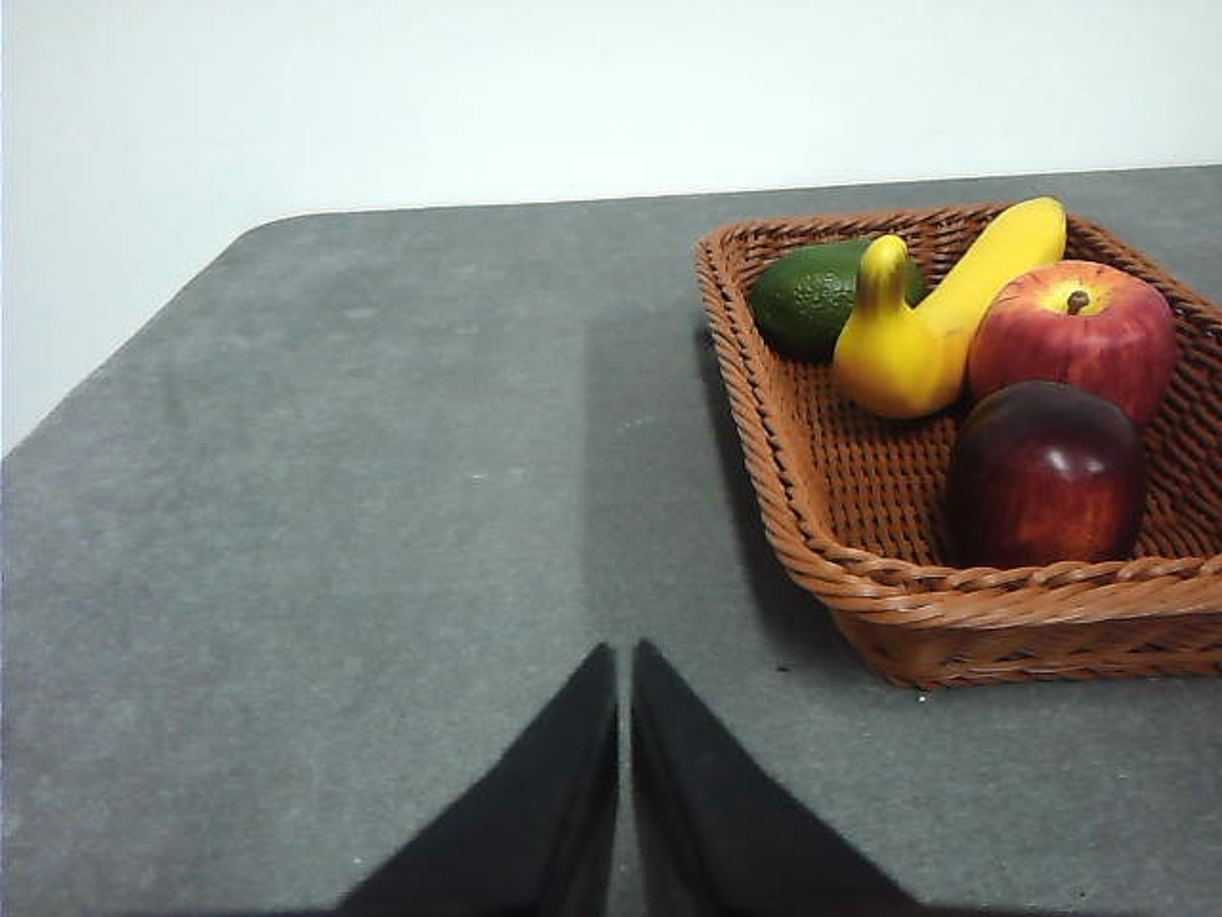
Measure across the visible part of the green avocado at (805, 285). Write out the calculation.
Actual span: about 5.3 cm
Edges: (786, 353), (817, 244)
Span in pixels = sqrt((817 - 786)^2 + (353 - 244)^2) = 113 px
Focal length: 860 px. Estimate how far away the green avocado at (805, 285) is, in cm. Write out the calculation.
Depth = focal length * actual span / span in pixels = 860 * 5.3 / 113 = 40.3 cm
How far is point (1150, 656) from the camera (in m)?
0.254
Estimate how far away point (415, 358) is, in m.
0.472
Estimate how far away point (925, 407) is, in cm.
34.6
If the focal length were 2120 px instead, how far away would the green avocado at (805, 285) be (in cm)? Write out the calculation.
Depth = focal length * actual span / span in pixels = 2120 * 5.3 / 113 = 99.4 cm
